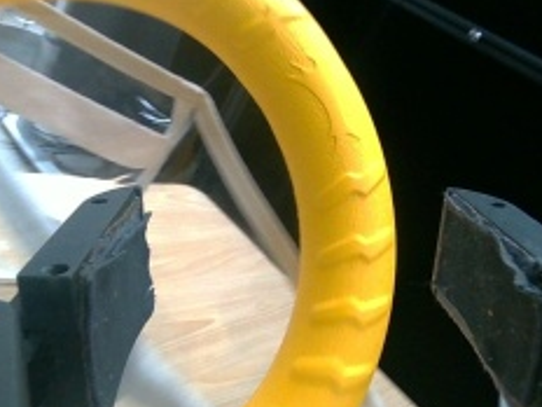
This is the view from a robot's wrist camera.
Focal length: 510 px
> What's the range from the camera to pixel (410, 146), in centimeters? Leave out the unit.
123.8
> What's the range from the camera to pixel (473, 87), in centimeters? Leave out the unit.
114.0
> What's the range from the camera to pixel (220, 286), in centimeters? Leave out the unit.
48.6
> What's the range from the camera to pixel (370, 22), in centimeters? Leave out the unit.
128.8
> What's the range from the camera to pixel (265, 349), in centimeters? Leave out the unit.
43.8
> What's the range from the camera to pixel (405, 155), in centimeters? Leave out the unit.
124.7
